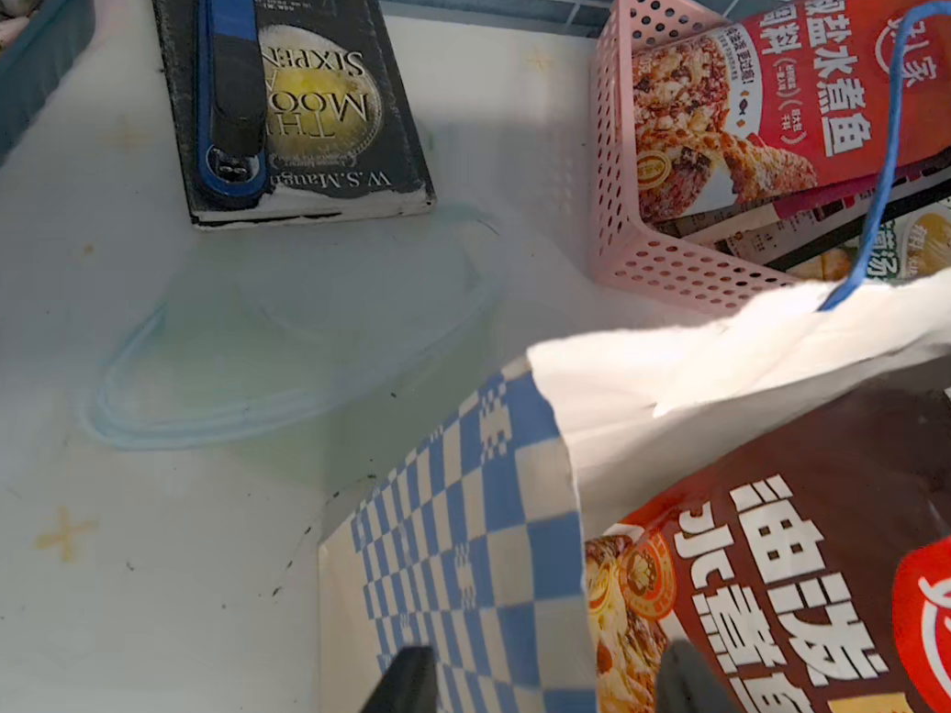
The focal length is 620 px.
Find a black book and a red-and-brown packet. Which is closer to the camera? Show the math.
Black book: at (305, 96), depth: about 40.9 cm
Red-and-brown packet: at (764, 96), depth: about 45.5 cm
Depths: 40.9 < 45.5
Answer: black book
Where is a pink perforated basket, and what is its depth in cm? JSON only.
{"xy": [642, 261], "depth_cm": 45.4}
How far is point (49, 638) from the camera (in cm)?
27.2
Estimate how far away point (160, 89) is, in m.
0.391
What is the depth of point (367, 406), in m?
0.368
